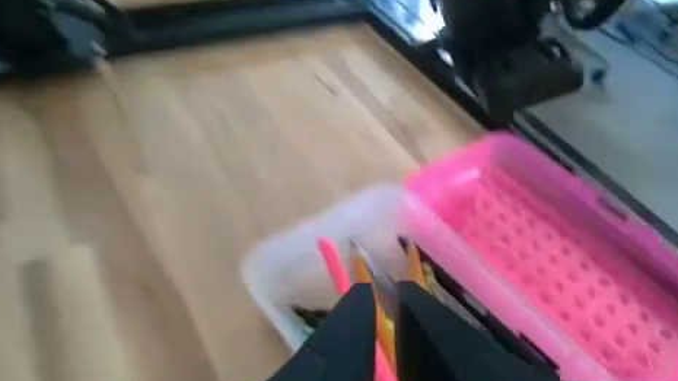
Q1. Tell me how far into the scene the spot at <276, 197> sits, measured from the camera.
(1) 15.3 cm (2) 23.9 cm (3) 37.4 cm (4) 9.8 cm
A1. 3

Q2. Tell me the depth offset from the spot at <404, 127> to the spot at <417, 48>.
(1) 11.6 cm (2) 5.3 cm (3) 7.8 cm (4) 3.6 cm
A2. 3

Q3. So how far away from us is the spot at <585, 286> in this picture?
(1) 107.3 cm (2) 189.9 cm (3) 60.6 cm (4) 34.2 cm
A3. 4

